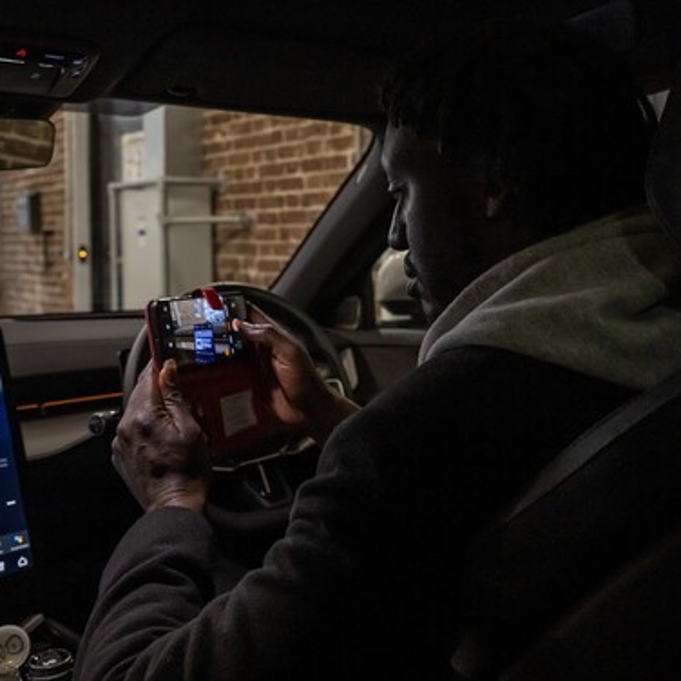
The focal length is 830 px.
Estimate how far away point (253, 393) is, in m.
1.164
